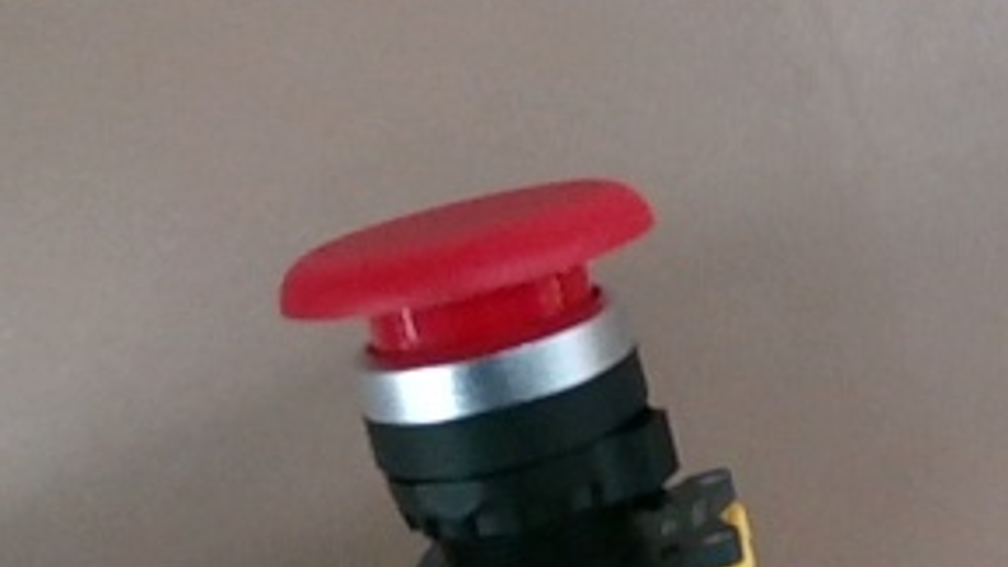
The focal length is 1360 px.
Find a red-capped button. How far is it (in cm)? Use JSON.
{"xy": [467, 278], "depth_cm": 12.9}
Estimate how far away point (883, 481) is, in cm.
42.5
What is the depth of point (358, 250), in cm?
14.1
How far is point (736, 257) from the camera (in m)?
0.42
